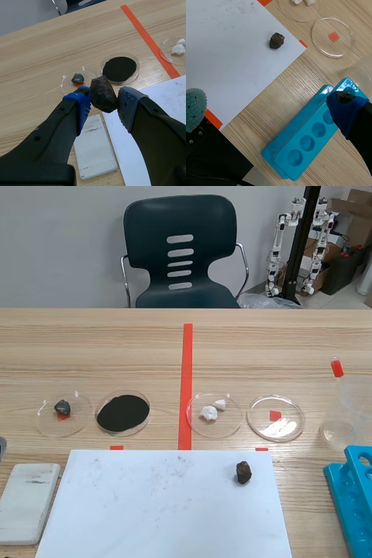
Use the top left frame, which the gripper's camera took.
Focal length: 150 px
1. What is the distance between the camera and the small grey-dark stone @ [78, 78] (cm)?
Close to 34.3 cm.
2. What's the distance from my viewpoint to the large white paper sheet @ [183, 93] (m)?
0.293 m or so.
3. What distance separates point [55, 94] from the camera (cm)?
Close to 35.3 cm.
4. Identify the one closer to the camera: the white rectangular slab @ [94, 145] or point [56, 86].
It looks like the white rectangular slab @ [94, 145] is nearer.
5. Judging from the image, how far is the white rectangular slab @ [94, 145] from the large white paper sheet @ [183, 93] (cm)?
~19.8 cm
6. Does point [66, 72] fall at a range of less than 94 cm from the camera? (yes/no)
yes
